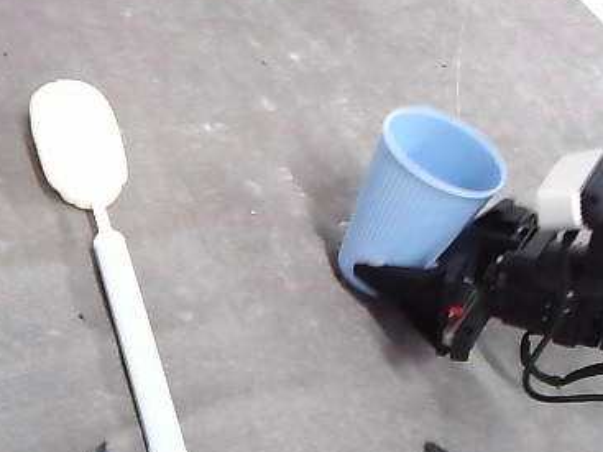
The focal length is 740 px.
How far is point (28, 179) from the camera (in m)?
0.483
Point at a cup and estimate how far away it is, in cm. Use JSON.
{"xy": [418, 212], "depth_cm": 44.3}
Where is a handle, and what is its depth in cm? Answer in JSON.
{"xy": [161, 429], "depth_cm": 39.9}
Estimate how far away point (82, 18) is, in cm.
60.3
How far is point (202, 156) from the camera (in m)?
0.559
